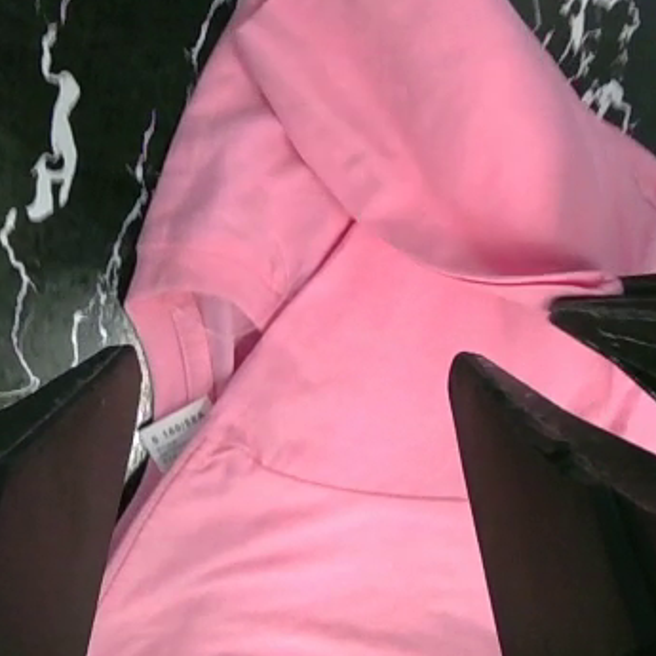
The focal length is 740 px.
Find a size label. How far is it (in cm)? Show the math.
Location: (168, 434)
Endpoints: (150, 453), (205, 398)
Apparent size = √((205 - 150)² + (453 - 398)²) = 78 px
True size ≈ 3.1 cm
Depth = focal length × true size / apparent size = 740 × 3.1 / 78 = 29.4 cm
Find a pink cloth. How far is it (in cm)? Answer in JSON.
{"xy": [390, 177], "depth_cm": 29.0}
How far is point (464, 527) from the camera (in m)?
0.35
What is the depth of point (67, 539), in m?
0.11
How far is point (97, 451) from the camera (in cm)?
12.2
